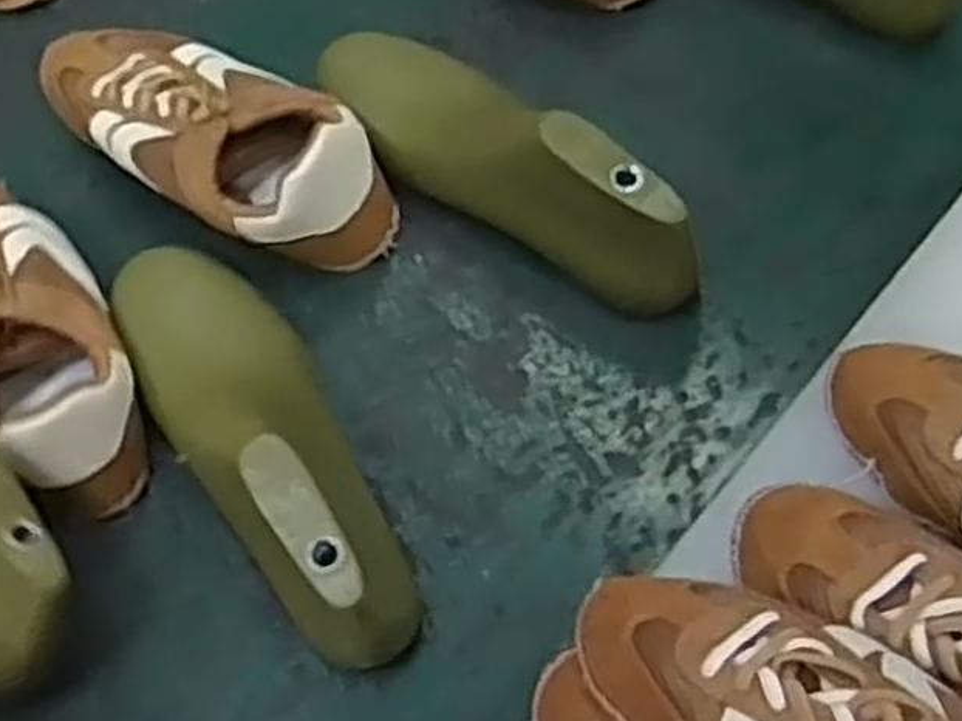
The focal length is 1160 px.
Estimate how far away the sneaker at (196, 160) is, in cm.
65.9
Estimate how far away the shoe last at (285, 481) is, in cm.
56.3
